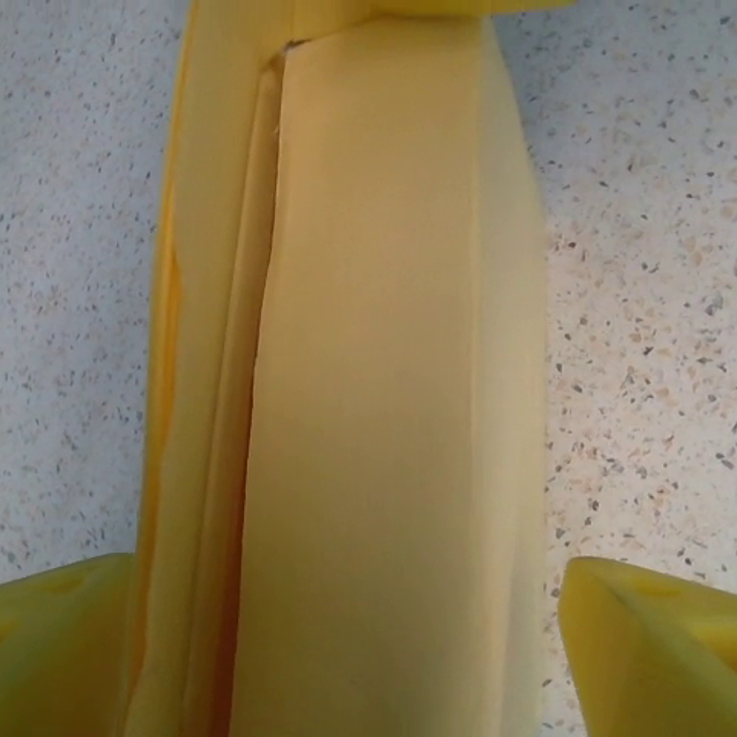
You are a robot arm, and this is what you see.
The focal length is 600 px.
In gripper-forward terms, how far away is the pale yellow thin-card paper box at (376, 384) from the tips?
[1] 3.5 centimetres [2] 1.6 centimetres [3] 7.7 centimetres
2
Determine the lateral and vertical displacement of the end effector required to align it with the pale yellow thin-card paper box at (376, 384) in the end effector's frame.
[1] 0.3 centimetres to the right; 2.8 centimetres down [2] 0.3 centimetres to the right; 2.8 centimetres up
2
